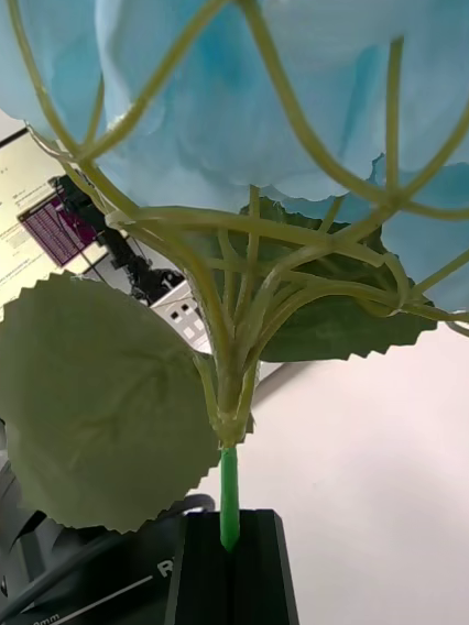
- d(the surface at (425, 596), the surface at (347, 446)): 0.154 metres
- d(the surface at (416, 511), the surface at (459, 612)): 0.076 metres
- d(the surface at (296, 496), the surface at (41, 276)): 1.707 metres
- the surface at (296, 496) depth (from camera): 0.438 metres
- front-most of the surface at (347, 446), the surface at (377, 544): the surface at (377, 544)
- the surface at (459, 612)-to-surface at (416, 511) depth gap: 0.066 metres
